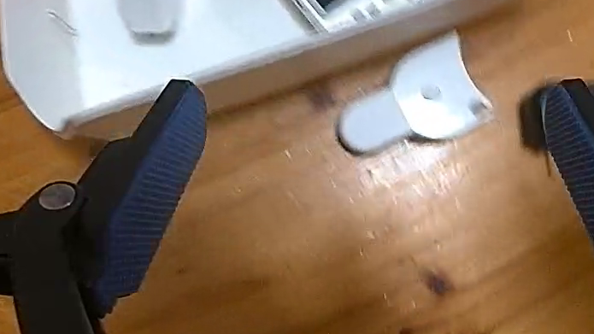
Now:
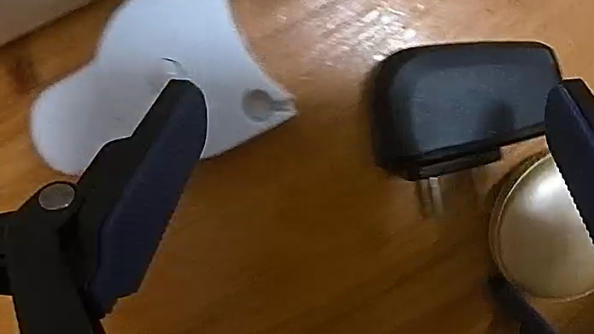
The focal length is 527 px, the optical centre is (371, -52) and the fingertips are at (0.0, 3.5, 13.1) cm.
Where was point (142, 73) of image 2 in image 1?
[418, 95]
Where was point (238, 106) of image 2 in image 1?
[469, 111]
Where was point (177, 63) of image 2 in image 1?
[436, 89]
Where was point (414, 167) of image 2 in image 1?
[543, 149]
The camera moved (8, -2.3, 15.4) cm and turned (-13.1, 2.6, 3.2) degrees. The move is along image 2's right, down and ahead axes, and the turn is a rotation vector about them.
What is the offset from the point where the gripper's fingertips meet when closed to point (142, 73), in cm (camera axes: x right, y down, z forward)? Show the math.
Match in image 1: (418, 95)
Lens distortion: too large to triangulate
Estimated depth ≈ 13.7 cm
Right of the camera ≈ -6.5 cm
Down from the camera ≈ 3.6 cm
Offset = (right, down, depth) - fingertips = (-6.5, 3.6, 13.7) - (0.0, 3.5, 13.1) = (-6.5, 0.1, 0.6) cm
Between the fingers? no
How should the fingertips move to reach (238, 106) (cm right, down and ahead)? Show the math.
Match in image 1: (469, 111)
Lens distortion: small
Without the rotation = (469, 111) rotated by (13.1, -2.6, -3.2) degrees = (446, -20)
Disparity in x = 446 - 238 = 208 px
Pixels from centre = 446 - 371 = 75 px
Depth = (focal length · move right - pixels from centre · move ahead) / disparity = (527 · 8 - 75 · 15.4) / 208 = (4216 - 1155) / 208 = 3061 / 208 = 14.7 cm
Right of the camera ≈ -3.9 cm
Down from the camera ≈ 4.7 cm
Offset = (right, down, depth) - fingertips = (-3.9, 4.7, 14.7) - (0.0, 3.5, 13.1) = (-3.9, 1.2, 1.6) cm
Between the fingers? maybe
